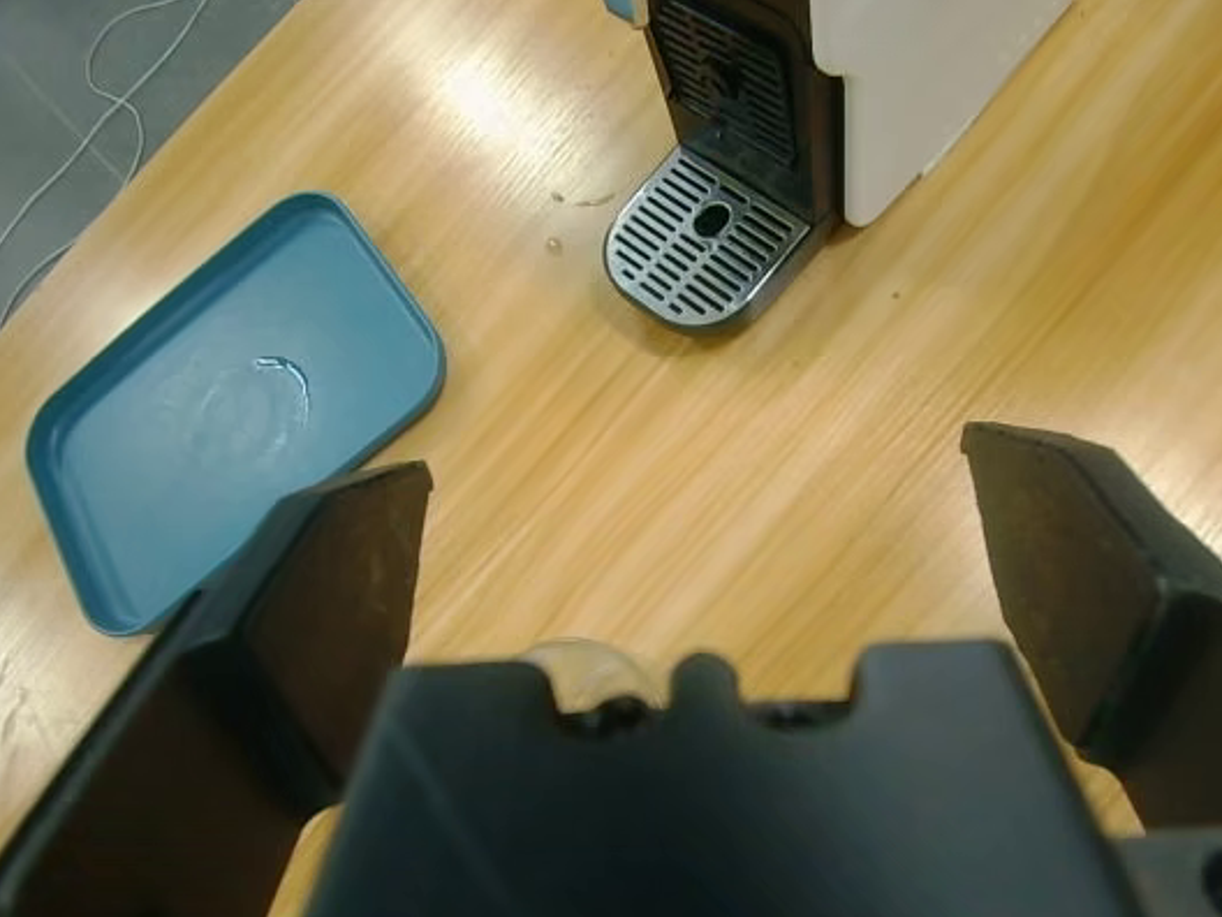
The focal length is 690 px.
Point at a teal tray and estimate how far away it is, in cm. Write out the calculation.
Pixel: (234, 408)
Edges: (56, 544), (394, 273)
Size in pixels = √((394 - 56)² + (544 - 273)²) = 433 px
Actual size ≈ 24.3 cm
Distance = focal length × actual size / size in pixels = 690 × 24.3 / 433 = 38.7 cm
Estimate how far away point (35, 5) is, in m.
1.81
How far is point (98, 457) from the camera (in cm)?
39.4
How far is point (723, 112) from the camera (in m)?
0.29
